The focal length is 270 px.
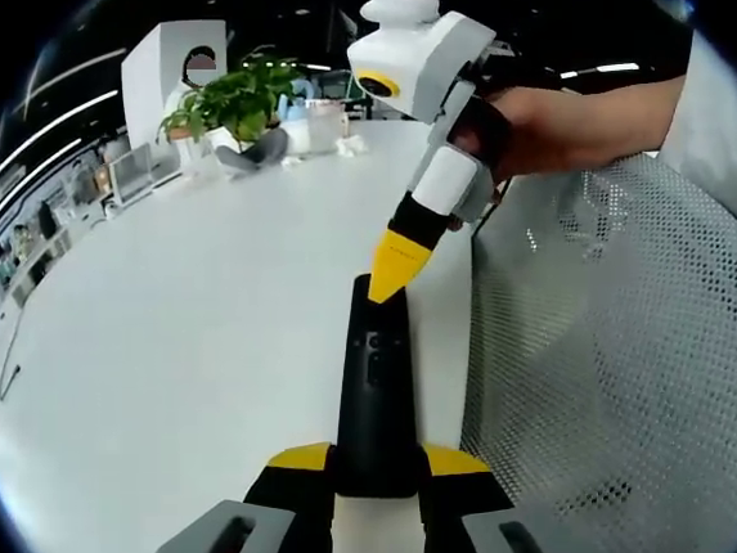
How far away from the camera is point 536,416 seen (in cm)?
11.6

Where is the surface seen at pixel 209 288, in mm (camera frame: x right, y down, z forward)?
(-149, 7, 222)

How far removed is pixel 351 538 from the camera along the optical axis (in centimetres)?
7.7

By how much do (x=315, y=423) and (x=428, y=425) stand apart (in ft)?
0.196

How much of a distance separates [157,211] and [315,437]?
60.9 cm

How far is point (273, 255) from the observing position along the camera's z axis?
0.845 feet

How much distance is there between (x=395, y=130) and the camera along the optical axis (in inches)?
36.92

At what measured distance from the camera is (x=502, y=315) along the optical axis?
0.611 ft

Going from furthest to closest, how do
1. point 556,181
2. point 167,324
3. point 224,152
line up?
1. point 224,152
2. point 167,324
3. point 556,181

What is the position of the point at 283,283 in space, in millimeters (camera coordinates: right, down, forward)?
(-71, 5, 221)

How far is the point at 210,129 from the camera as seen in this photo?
20.78 inches

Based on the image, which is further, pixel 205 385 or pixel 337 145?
pixel 337 145

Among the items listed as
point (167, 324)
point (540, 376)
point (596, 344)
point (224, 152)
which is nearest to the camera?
point (596, 344)

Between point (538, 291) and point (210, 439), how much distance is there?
23.2cm

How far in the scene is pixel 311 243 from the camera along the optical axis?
0.269 m

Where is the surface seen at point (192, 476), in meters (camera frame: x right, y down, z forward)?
(-0.100, 0.104, 0.095)

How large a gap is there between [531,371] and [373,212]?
0.799 feet

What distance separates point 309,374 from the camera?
0.151 meters

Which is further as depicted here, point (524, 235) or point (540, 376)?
point (524, 235)

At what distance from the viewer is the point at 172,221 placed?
0.382 m

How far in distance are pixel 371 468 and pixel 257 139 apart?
69.9cm

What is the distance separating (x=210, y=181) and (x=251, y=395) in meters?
0.609

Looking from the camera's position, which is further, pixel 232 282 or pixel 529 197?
pixel 232 282
